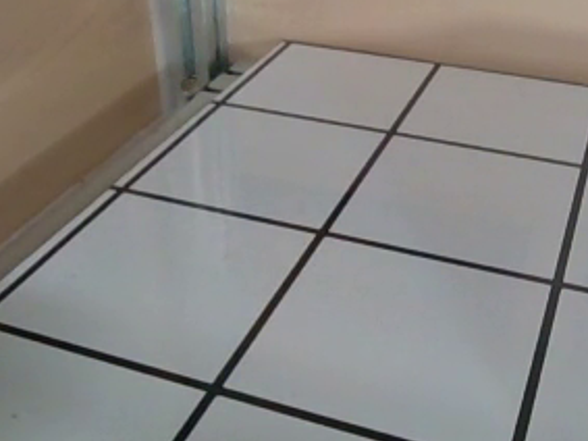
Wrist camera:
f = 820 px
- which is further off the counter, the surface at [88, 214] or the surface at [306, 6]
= surface at [306, 6]
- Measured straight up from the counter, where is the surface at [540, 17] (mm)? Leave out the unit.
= 35
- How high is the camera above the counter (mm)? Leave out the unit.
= 197
